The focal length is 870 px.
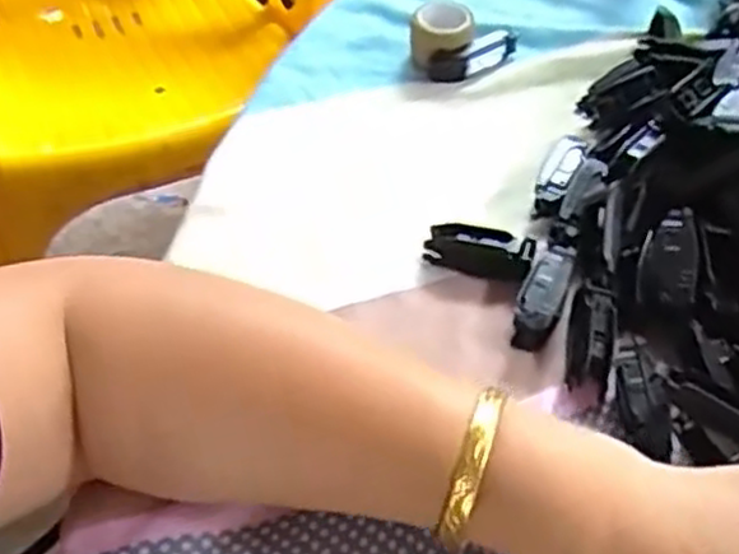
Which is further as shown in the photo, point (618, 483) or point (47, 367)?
point (47, 367)

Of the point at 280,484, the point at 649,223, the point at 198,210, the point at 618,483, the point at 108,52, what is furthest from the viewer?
the point at 108,52

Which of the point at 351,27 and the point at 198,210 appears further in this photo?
the point at 351,27

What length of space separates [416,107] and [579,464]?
26.5 cm

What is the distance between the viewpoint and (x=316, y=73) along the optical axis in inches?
19.60

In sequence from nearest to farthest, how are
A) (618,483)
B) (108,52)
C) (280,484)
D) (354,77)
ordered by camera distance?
(618,483) < (280,484) < (354,77) < (108,52)

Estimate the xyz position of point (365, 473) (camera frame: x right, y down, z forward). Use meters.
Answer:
(-0.001, 0.065, 0.290)

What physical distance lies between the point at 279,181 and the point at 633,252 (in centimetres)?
18.0

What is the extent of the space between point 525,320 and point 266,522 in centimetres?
12.7

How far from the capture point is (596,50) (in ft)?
1.621

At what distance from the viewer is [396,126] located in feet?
1.534

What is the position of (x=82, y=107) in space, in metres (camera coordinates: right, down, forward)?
(-0.448, -0.266, 1.431)

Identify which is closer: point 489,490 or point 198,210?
point 489,490

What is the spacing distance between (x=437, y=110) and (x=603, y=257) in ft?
0.472

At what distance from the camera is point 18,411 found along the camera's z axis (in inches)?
12.02

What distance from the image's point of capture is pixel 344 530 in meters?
0.310

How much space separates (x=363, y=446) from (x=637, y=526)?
91mm

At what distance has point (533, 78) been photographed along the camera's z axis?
0.486m

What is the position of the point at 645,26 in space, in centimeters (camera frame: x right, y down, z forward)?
(16.3, -14.8, 50.5)

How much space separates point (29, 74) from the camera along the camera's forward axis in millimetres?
1434

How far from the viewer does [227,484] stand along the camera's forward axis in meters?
0.299

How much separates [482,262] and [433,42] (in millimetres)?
159

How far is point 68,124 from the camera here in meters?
1.454
